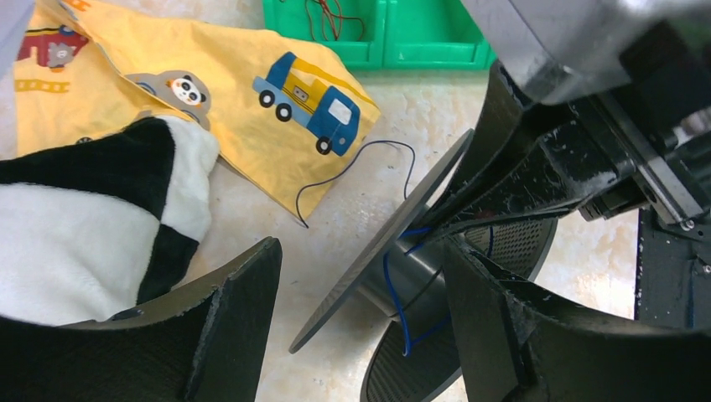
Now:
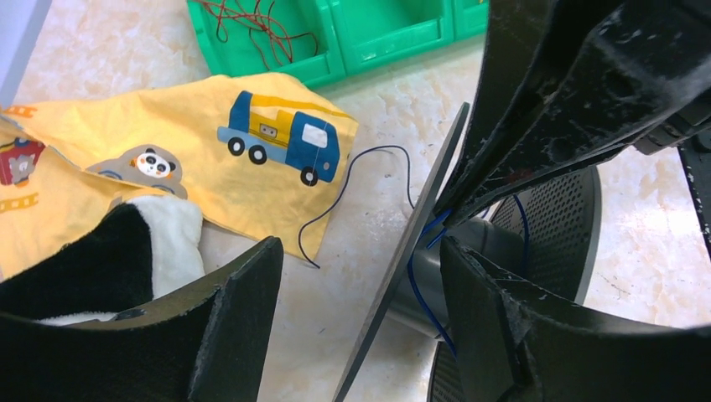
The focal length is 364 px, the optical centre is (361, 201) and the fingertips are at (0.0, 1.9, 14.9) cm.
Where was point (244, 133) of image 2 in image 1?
[277, 89]
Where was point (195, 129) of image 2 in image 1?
[234, 72]
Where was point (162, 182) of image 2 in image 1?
[190, 109]
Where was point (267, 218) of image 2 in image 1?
[275, 170]
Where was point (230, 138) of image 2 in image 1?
[263, 90]
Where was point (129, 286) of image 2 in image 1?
[151, 188]
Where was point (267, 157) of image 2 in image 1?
[292, 117]
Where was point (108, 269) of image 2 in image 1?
[137, 168]
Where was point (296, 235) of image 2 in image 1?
[295, 193]
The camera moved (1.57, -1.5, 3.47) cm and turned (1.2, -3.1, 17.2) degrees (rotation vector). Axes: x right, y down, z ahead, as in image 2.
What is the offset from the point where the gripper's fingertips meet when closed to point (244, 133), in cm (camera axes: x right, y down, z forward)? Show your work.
Match in image 1: (277, 89)
Lens distortion: small
Corrected for the turn = (277, 89) rotated by (-1.2, 3.1, -17.2) degrees = (270, 125)
Shift in x = 270 − 244 = 26 px
Pixels from centre = 270 − 361 = -91 px
Depth = (focal length × move right − pixels from centre × move ahead) / shift = (364 × 1.57 − (-91) × 3.47) / 26 = (571.48 − (-315.77)) / 26 = 887.25 / 26 = 34.1 cm
Right of the camera = (x − centre x) × depth / focal length = (244 − 361) × 34.1 / 364 = -11.0 cm
Down from the camera = (y − centre y) × depth / focal length = (133 − 201) × 34.1 / 364 = -6.4 cm
Offset = (right, down, depth) − fingertips = (-11.0, -6.4, 34.1) − (0.0, 1.9, 14.9) = (-11.0, -8.3, 19.2) cm
Between the fingers? no
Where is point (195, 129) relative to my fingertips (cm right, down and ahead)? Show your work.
Match in image 1: (234, 72)
Lens distortion: small
Corrected for the turn = (234, 72) rotated by (-1.2, 3.1, -17.2) degrees = (226, 122)
Shift in x = 226 − 195 = 31 px
Pixels from centre = 226 − 361 = -135 px
Depth = (focal length × move right − pixels from centre × move ahead) / shift = (364 × 1.57 − (-135) × 3.47) / 31 = (571.48 − (-468.45)) / 31 = 1039.93 / 31 = 33.5 cm
Right of the camera = (x − centre x) × depth / focal length = (195 − 361) × 33.5 / 364 = -15.3 cm
Down from the camera = (y − centre y) × depth / focal length = (129 − 201) × 33.5 / 364 = -6.6 cm
Offset = (right, down, depth) − fingertips = (-15.3, -6.6, 33.5) − (0.0, 1.9, 14.9) = (-15.3, -8.5, 18.6) cm
Between the fingers? no
